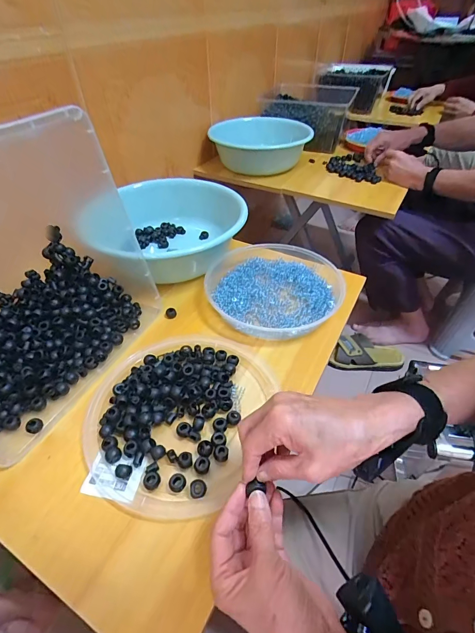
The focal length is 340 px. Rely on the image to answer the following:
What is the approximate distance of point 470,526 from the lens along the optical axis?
9.60 inches

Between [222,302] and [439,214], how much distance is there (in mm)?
693

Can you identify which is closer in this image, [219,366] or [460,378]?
[460,378]

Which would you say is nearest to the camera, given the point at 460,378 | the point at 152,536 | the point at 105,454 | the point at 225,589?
the point at 225,589

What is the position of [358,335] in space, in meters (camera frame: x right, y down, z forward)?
(0.410, 0.064, 1.140)

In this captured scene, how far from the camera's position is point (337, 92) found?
1.176m

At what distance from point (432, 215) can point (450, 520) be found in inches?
32.63

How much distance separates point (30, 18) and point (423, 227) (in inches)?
36.61

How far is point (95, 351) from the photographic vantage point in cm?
47.3

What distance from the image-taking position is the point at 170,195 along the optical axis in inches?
28.59

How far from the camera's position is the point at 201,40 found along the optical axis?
2.705 feet

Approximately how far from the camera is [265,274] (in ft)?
2.017

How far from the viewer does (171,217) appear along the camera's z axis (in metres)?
0.743

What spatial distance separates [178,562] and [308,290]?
16.55 inches

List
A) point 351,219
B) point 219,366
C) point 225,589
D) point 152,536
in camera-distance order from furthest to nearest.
point 351,219 > point 219,366 > point 152,536 > point 225,589

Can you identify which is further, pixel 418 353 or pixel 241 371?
pixel 418 353

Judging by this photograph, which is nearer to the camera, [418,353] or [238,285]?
[238,285]

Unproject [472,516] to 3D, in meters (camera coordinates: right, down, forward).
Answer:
(0.173, 0.147, 0.247)

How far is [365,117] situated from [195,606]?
165.6cm

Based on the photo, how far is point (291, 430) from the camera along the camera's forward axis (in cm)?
25.3

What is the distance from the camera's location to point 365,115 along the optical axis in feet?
4.560

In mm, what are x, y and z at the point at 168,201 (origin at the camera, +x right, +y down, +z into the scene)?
(-151, -251, 728)

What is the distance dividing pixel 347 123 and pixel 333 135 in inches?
18.03
